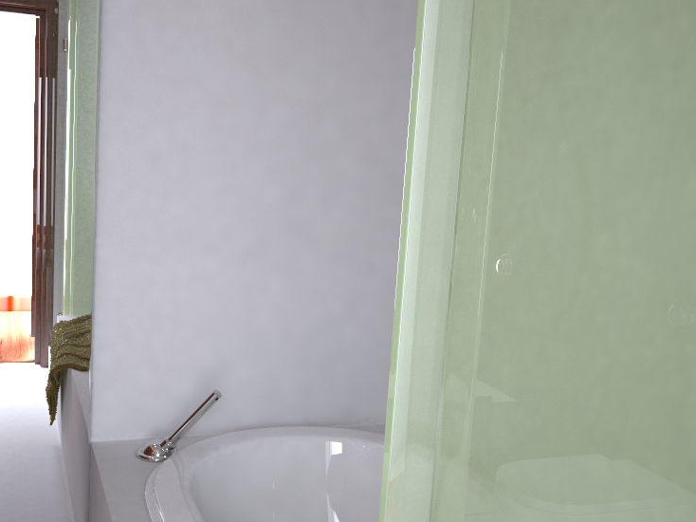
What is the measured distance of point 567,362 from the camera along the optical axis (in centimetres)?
46

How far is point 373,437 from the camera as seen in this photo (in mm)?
2404

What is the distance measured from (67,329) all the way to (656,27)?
2037 mm

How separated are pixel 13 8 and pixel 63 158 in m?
0.38

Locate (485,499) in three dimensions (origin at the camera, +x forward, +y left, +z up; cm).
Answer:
(53, -9, -15)

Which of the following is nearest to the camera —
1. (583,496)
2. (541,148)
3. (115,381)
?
(583,496)

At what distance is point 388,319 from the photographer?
2587 millimetres

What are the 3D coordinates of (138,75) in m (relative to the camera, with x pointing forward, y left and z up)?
(2.21, 0.55, 0.49)

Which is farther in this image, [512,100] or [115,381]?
[115,381]

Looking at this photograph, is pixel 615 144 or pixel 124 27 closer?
pixel 615 144

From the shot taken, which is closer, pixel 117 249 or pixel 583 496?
pixel 583 496

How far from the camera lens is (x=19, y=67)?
2.07 metres

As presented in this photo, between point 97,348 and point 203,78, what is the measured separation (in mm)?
789

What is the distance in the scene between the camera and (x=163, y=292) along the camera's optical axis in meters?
2.31

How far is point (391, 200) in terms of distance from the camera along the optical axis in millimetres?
2533

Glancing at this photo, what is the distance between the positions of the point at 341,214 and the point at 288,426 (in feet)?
2.09

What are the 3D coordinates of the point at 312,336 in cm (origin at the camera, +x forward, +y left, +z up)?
(250, 11, -22)

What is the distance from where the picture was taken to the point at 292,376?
249 centimetres

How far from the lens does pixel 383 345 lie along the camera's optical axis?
259cm

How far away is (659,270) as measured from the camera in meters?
0.39

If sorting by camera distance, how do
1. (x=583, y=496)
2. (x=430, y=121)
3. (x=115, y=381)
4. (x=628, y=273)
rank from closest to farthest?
(x=628, y=273) < (x=583, y=496) < (x=430, y=121) < (x=115, y=381)

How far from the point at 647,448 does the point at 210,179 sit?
79.2 inches

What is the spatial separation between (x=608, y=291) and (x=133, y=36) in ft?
6.51
